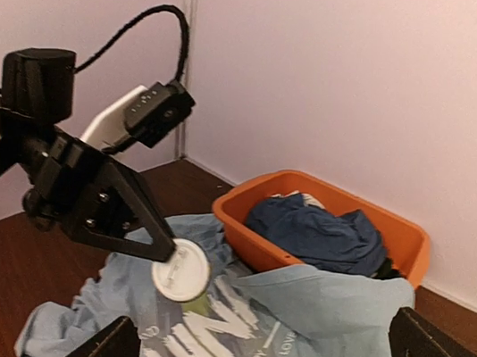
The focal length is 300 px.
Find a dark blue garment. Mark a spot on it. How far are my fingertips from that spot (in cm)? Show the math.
Where the fingertips would meet: at (265, 332), depth ≈ 9.2 cm
Dark blue garment: at (342, 244), depth ≈ 54.1 cm
Forward = object depth - fingertip depth = 54.1 - 9.2 = 44.9 cm
Right of the fingertips ≈ 15.1 cm
Down from the fingertips ≈ 8.3 cm
Distance = √(forward² + right² + down²) = √(44.9² + 15.1² + 8.3²) = 48.1 cm
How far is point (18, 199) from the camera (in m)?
0.570
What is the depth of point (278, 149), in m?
0.762
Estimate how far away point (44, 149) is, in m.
0.214
